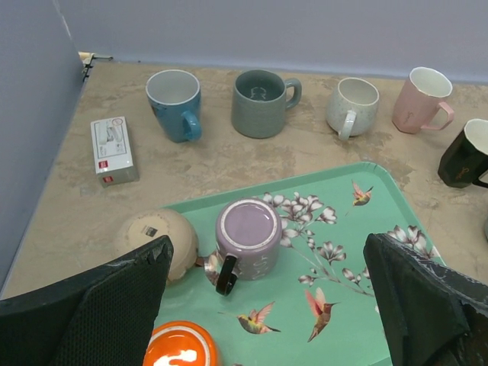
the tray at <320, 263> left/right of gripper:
right
